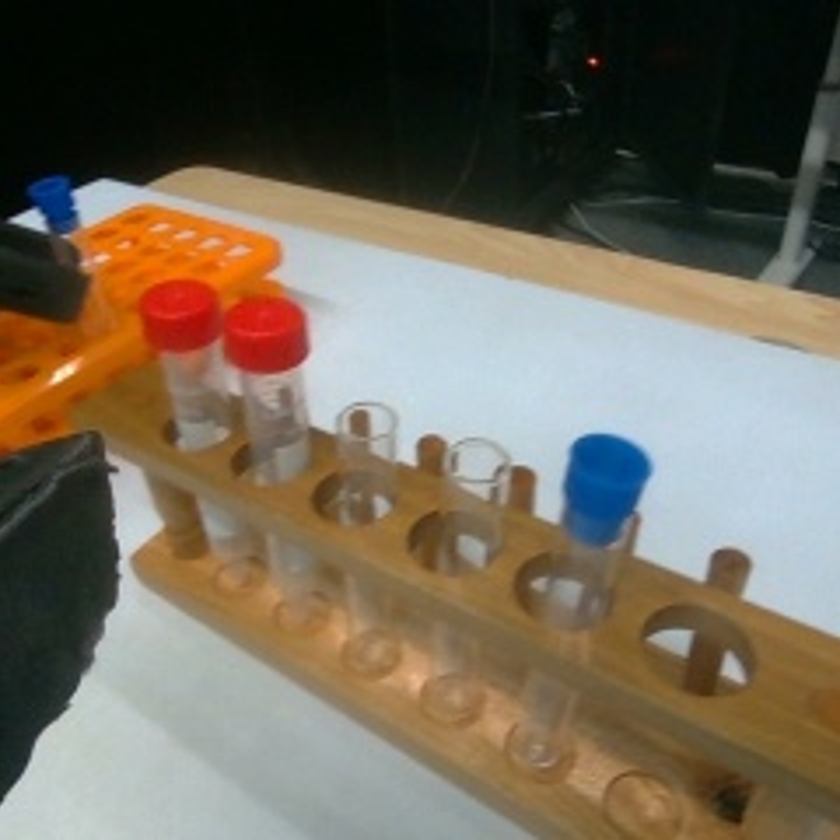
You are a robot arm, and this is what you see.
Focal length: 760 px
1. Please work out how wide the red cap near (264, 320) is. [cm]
1.9 cm
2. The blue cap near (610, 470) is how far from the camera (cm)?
14.9 cm
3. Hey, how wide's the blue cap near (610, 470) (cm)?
1.3 cm
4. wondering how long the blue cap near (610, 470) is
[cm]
2.2 cm
